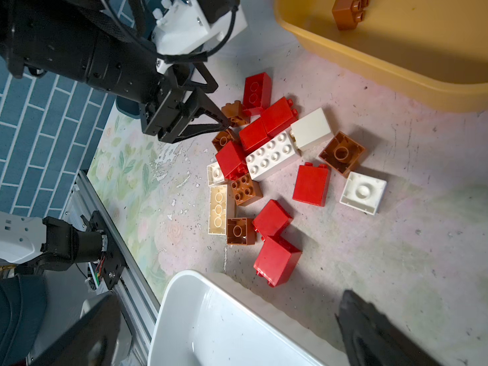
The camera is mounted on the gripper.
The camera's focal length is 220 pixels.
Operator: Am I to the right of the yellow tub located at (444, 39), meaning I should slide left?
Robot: no
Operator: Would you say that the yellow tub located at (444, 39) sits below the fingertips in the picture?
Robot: no
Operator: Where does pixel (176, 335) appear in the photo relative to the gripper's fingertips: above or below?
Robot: below
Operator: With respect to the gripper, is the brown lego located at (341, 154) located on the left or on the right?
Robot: right
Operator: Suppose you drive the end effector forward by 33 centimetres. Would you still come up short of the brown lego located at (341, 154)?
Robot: no
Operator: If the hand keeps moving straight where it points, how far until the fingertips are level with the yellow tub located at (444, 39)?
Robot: 17.9 centimetres
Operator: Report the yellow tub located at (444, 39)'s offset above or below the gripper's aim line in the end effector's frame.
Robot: 9.8 centimetres up
